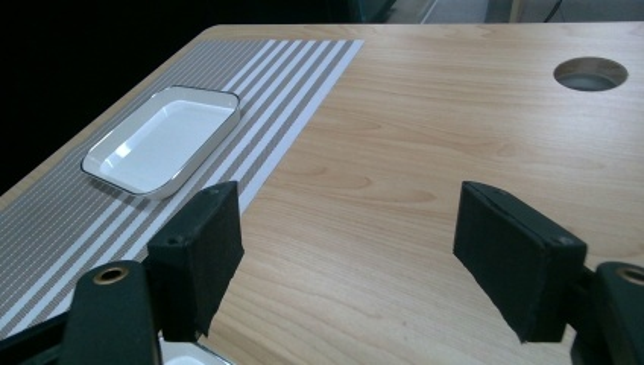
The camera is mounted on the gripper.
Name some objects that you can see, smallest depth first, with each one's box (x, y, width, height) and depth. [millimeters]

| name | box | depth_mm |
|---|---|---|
| gray striped placemat | [0, 40, 363, 299] | 327 |
| white enamel tray | [80, 87, 160, 112] | 372 |

